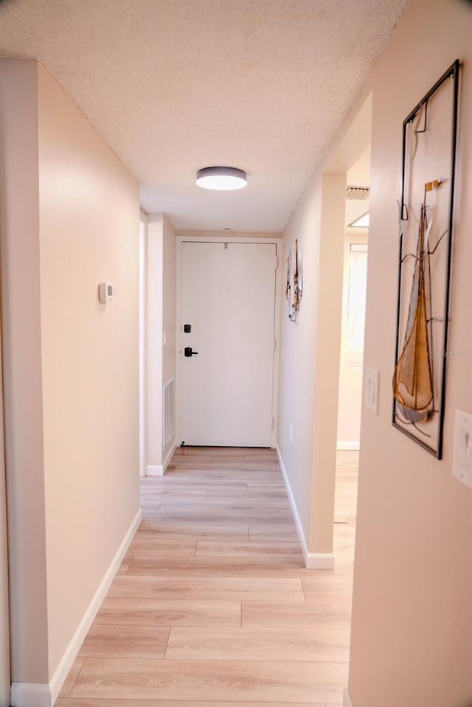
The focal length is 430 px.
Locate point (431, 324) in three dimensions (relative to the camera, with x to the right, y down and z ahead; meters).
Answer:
(0.42, -0.06, 0.92)

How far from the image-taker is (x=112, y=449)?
90.0 inches

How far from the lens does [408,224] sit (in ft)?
3.53

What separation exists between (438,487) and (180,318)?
12.6 feet

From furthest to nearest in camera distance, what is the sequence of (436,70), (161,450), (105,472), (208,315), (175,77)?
(208,315) → (161,450) → (105,472) → (175,77) → (436,70)

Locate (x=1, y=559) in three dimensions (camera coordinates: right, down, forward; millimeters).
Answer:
(-799, 702, 1468)

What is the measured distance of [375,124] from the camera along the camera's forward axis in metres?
1.38

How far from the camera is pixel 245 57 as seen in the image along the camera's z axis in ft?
4.47

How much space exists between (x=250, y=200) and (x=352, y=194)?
0.72 m

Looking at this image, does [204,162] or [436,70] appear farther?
[204,162]

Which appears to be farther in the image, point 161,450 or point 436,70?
point 161,450

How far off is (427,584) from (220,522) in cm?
219

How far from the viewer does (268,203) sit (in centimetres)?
324

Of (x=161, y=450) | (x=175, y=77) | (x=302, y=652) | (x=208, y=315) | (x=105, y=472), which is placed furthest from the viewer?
(x=208, y=315)

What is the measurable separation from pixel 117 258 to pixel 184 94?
97cm

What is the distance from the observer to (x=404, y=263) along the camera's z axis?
111 centimetres

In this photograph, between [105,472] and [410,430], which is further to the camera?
[105,472]

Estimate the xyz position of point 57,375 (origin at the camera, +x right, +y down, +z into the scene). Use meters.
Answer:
(-0.65, 0.08, 1.58)

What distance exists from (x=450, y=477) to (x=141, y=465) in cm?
325

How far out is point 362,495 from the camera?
1461 mm

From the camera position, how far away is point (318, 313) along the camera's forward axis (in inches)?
92.7

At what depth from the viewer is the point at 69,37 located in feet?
4.21

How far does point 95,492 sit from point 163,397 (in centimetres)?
179
